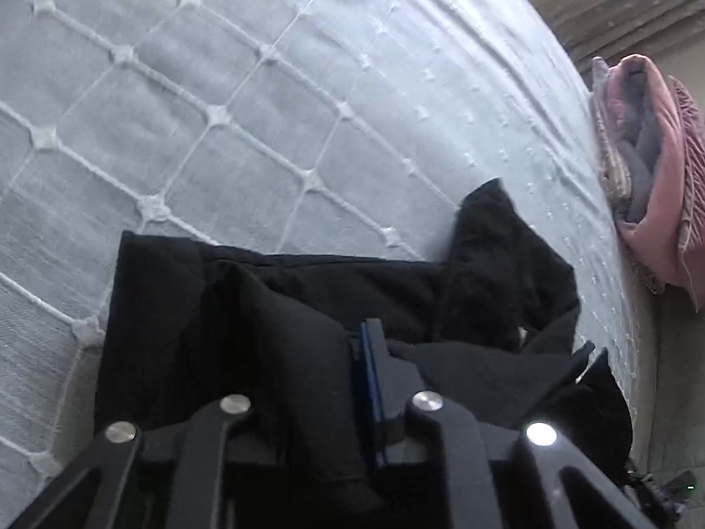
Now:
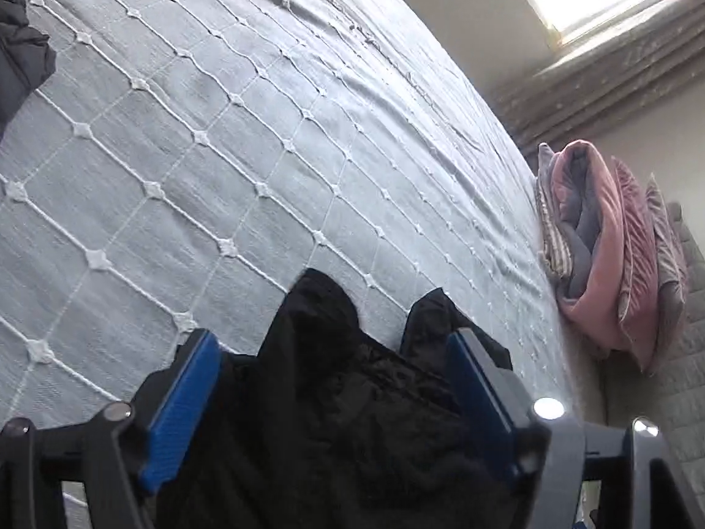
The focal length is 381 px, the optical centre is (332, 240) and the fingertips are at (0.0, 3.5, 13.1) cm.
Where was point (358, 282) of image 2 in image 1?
[395, 168]
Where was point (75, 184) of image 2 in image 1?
[29, 61]
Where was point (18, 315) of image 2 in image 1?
out of view
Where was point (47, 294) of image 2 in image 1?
out of view
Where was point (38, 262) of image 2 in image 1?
out of view
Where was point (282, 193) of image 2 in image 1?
[294, 58]
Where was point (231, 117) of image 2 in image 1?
out of view
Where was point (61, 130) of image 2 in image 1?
[21, 13]
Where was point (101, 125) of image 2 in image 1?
out of view
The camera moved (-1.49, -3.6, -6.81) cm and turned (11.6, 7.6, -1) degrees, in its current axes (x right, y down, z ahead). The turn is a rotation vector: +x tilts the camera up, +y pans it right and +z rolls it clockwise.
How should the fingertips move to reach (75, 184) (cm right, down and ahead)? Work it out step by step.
Match in image 1: (29, 61)
Lens distortion: too large to triangulate
Depth ≈ 19.7 cm
Right of the camera ≈ -16.1 cm
Down from the camera ≈ -3.5 cm
From the fingertips = (right, down, depth) - fingertips = (-16.1, -3.5, 19.7) - (0.0, 3.5, 13.1) = (-16.1, -7.0, 6.6) cm
Between the fingers? no
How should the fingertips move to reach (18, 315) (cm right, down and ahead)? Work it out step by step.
Match in image 1: out of view, so can't triangulate
Depth ≈ 14.7 cm
Right of the camera ≈ -16.6 cm
Down from the camera ≈ 4.0 cm
From the fingertips = (right, down, depth) - fingertips = (-16.6, 4.0, 14.7) - (0.0, 3.5, 13.1) = (-16.6, 0.5, 1.6) cm
Between the fingers? no
